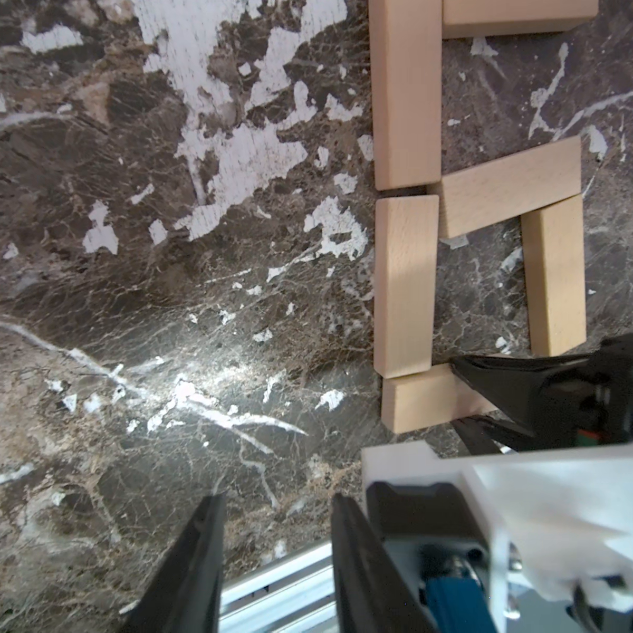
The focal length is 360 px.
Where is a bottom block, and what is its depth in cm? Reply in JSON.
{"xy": [420, 405], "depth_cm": 20.6}
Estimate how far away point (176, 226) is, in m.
0.163
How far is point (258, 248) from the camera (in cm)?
17.5
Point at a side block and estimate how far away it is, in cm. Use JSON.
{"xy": [554, 275], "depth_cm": 21.0}
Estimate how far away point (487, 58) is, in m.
0.183
